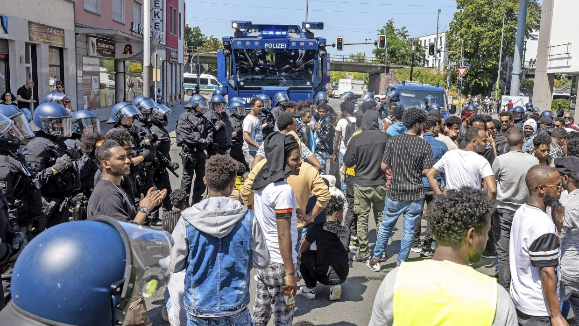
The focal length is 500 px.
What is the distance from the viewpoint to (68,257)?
1321 mm

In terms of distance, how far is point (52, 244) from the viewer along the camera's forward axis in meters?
1.34

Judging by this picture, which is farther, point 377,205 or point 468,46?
point 468,46

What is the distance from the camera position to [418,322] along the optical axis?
206cm

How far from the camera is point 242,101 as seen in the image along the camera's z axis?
12.0 metres

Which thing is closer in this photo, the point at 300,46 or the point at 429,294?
the point at 429,294

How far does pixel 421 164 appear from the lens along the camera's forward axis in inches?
235

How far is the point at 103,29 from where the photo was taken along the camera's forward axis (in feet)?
62.5

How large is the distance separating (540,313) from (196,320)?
2.22 metres

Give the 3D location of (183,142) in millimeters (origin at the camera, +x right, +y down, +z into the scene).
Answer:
(-1840, -360, 8664)

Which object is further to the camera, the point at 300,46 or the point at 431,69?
the point at 431,69

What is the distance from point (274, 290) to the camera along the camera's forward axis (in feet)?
12.3

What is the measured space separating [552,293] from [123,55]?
78.6ft

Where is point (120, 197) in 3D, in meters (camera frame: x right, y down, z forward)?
(-1.28, 0.26, 3.80)

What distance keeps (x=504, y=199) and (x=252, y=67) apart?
1078 centimetres

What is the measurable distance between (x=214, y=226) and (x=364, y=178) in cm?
378

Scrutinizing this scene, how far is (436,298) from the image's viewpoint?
2035 mm

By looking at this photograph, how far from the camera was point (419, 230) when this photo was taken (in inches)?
281

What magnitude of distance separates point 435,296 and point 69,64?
19719 mm

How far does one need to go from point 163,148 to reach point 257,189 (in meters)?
4.59

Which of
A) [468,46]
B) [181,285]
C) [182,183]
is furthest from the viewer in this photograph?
[468,46]

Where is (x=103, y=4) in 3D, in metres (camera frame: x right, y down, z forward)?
(-8.32, -7.09, 22.36)

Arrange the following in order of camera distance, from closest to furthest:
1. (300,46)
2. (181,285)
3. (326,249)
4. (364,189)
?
(181,285), (326,249), (364,189), (300,46)
